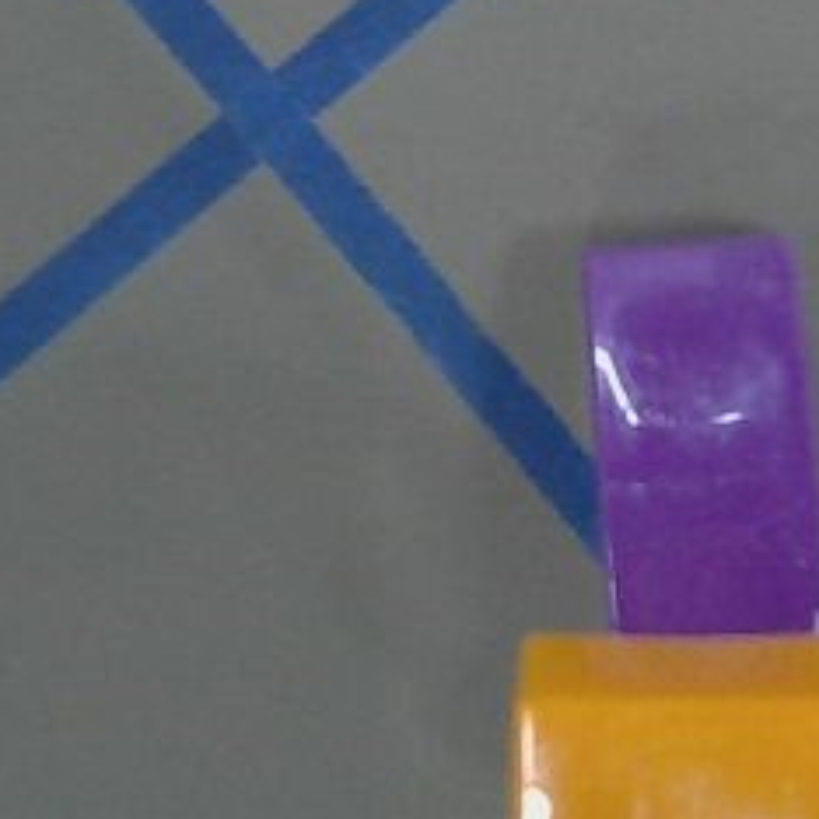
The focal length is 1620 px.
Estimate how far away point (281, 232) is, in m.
0.26
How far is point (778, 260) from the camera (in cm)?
23.4
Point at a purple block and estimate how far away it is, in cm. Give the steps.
Position in the image: (705, 425)
Opposite edges: (600, 449), (813, 431)
Apparent size = √((813 - 600)² + (449 - 431)²) = 214 px
True size ≈ 3.0 cm
Distance = focal length · true size / apparent size = 1620 · 3.0 / 214 = 22.7 cm
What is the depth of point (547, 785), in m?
0.14
